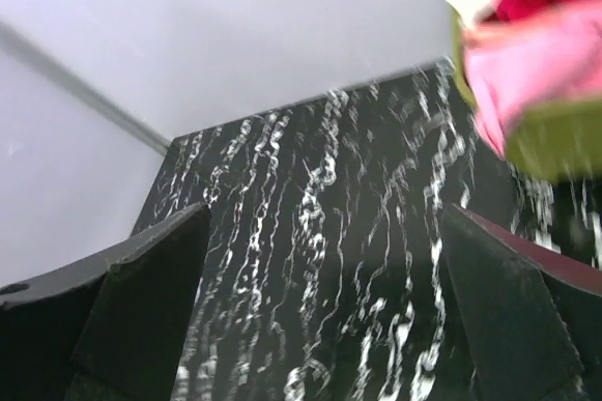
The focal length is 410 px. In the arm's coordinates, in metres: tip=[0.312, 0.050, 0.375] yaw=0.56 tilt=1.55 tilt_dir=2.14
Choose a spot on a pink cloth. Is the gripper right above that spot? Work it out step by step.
Pink cloth: pixel (567, 59)
Spot straight below the gripper: (527, 378)
Gap right in the picture ≈ 0.128 m
Gap up in the picture ≈ 0.199 m
Picture right, in the arm's axes = (cos(yaw), sin(yaw)) = (cos(0.56), sin(0.56)) = (0.847, 0.531)
Picture up, in the arm's axes = (-sin(yaw), cos(yaw)) = (-0.531, 0.847)
Move = gap right × picture right + gap up × picture up = 0.128 × (0.847, 0.531) + 0.199 × (-0.531, 0.847) = (0.003, 0.237) m
Target = tip + move = (0.312, 0.050) + (0.003, 0.237) = (0.315, 0.287) m
Length of the move = √(0.003² + 0.237²) = 0.237 m
Lined up (within 0.02 m)? 0.237 ≥ 0.02, so no
